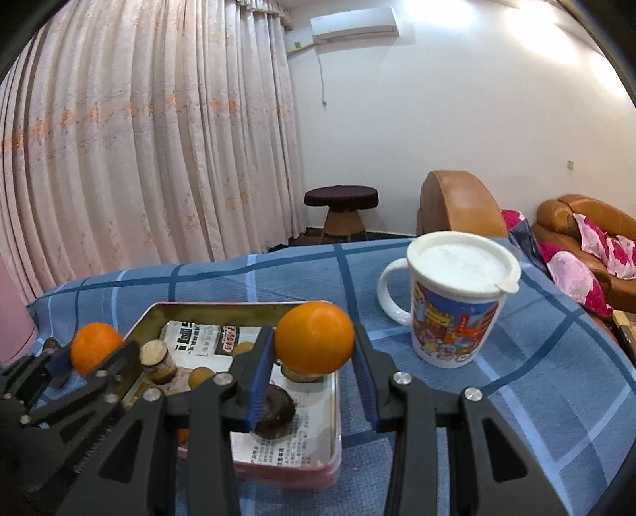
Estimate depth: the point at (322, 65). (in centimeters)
174.4
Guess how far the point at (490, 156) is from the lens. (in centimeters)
158.5
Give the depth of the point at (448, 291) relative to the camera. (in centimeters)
14.2
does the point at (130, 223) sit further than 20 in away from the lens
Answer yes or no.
yes
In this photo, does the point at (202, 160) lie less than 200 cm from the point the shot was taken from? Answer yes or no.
yes
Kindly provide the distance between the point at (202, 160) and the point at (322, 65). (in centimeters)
163.4
